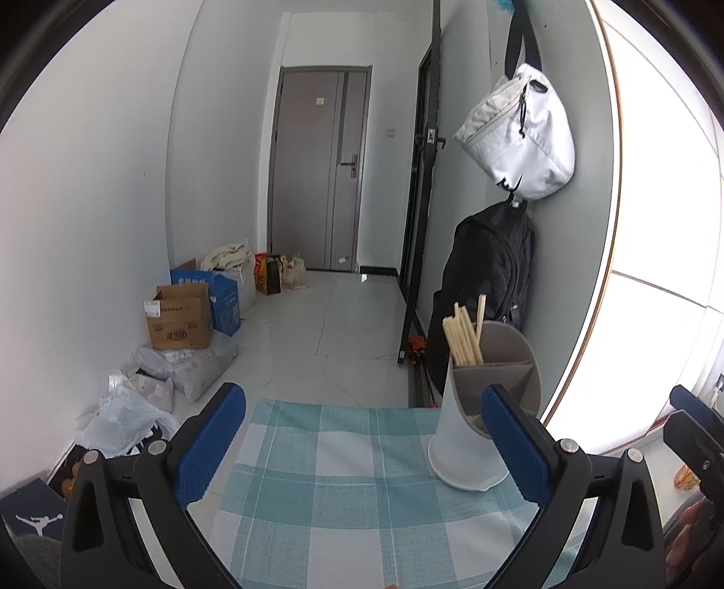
Input: At what distance from the camera does point (257,321) appear? Give it in centimetres.
Output: 152.6 centimeters.
Input: At what distance from the camera does the grey door at (317,172) appear? Give it in centimetres.
Output: 224.8 centimeters.
Input: At what distance from the camera does the holder at (466,435) appear? Give it in centimetres.
Output: 23.8 centimeters.
Input: At what distance from the camera does point (222,342) appear? Give it in centimetres.
Output: 110.5 centimeters.
Input: At what distance from the camera does point (259,214) appear? Give it in centimetres.
Output: 232.4 centimeters.
Input: At what distance from the camera does point (302,423) appear? Give it in centimetres.
Output: 35.9 centimeters.
Input: Depth of point (222,215) from the viewer? Give it in centimetres.
Output: 163.4 centimeters.
